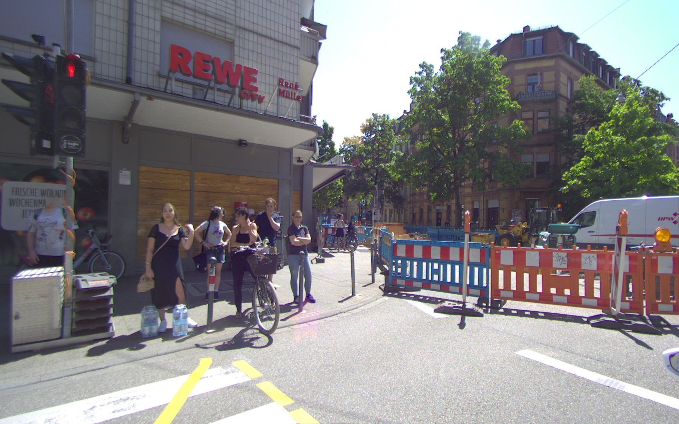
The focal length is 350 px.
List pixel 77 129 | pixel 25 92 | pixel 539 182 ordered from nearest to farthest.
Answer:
pixel 77 129
pixel 25 92
pixel 539 182

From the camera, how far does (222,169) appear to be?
9237 mm

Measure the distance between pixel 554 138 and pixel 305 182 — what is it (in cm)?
2554

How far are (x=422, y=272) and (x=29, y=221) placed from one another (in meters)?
9.16

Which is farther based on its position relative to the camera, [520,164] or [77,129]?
[520,164]

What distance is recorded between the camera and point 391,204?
6317 centimetres

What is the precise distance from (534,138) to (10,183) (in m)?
33.5

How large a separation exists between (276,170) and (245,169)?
2.99ft

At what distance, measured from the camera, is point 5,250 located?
22.1 ft

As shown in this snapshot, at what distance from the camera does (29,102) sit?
6848 millimetres

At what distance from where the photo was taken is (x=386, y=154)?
187 feet

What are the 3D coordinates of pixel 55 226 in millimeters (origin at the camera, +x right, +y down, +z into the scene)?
(-4142, 161, 5034)

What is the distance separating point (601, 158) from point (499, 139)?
731 centimetres

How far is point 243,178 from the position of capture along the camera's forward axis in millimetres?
9635

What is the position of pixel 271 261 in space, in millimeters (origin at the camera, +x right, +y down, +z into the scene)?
(-967, 611, 4728)

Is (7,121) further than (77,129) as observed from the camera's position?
Yes

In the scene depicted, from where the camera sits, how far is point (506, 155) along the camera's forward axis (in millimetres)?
32767

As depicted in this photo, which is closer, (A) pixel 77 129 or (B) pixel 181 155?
(A) pixel 77 129

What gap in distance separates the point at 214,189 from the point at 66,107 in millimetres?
4998

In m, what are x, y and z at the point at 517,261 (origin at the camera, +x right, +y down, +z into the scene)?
(3.23, 0.84, 6.42)

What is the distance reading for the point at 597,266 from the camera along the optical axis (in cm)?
582

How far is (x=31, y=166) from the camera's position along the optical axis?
22.9ft

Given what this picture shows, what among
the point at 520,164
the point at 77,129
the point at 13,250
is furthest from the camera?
the point at 520,164
